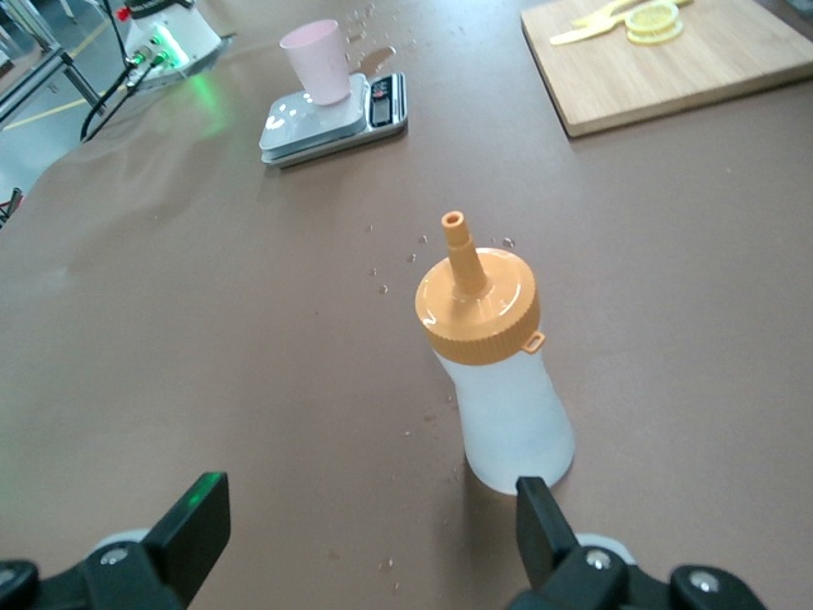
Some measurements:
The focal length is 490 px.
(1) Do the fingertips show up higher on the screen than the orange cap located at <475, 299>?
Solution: no
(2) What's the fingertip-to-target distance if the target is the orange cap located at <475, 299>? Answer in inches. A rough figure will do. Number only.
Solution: 3
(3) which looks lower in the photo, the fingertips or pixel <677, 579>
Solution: pixel <677, 579>
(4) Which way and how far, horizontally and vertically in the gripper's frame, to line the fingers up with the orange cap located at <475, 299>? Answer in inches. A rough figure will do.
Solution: 2 right; 2 up
